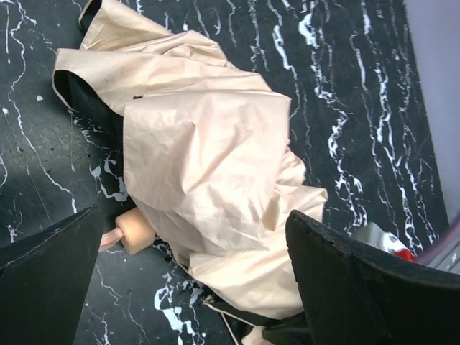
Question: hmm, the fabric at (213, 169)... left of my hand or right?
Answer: Should be right.

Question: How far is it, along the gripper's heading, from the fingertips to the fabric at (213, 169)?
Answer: The fabric at (213, 169) is 0.047m ahead.

